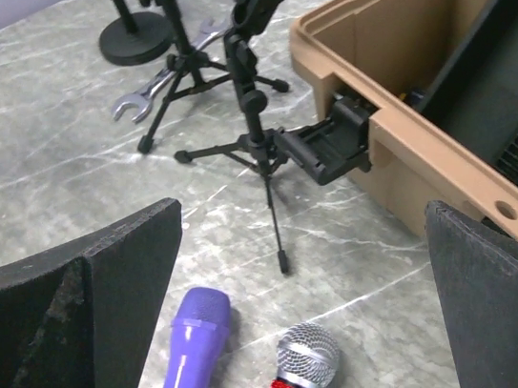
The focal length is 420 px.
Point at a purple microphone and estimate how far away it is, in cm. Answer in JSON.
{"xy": [200, 325], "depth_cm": 33.0}
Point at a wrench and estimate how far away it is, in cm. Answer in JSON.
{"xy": [138, 99], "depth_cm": 54.0}
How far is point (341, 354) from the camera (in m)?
0.36
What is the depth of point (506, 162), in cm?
34.2
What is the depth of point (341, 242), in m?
0.42
